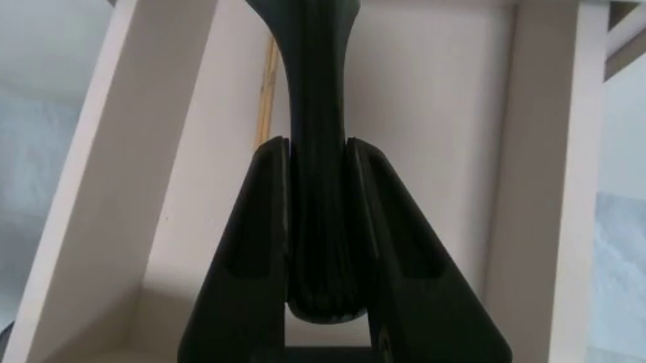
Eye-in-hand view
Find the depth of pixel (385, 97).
17.2 inches.

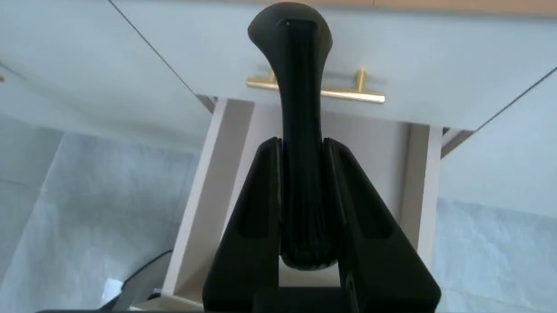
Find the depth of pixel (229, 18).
11.1 inches.

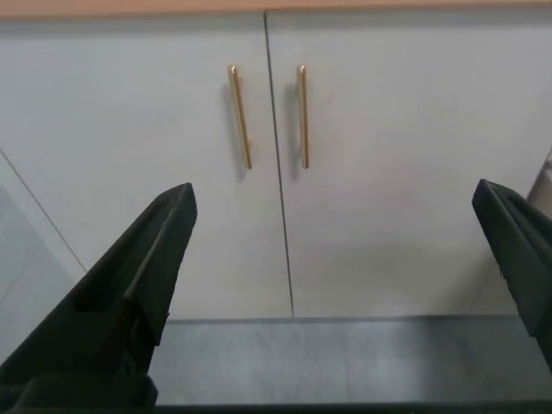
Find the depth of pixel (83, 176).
23.3 inches.

